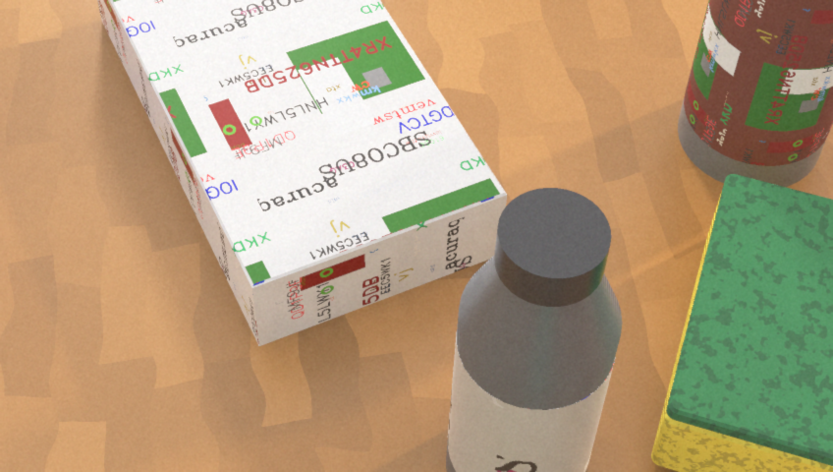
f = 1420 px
The spot at pixel column 689, row 33 and the bottle at column 535, row 340 sit about 260 mm from each other.
The estimated distance from the spot at pixel column 347, row 236 to the spot at pixel column 381, row 286 is 31 mm.
From the viewpoint of this photo, the spot at pixel column 175, row 34 is 541 mm away.
Relative to the camera, the bottle at column 535, row 340 sits at a depth of 383 mm.
As far as I can tell, the spot at pixel column 381, row 286 is 508 mm from the camera.
Seen from the camera, the spot at pixel column 689, row 33 lies at a depth of 601 mm.
The depth of the spot at pixel column 355, row 0 exceeds that of the spot at pixel column 399, row 457 by 78 mm.
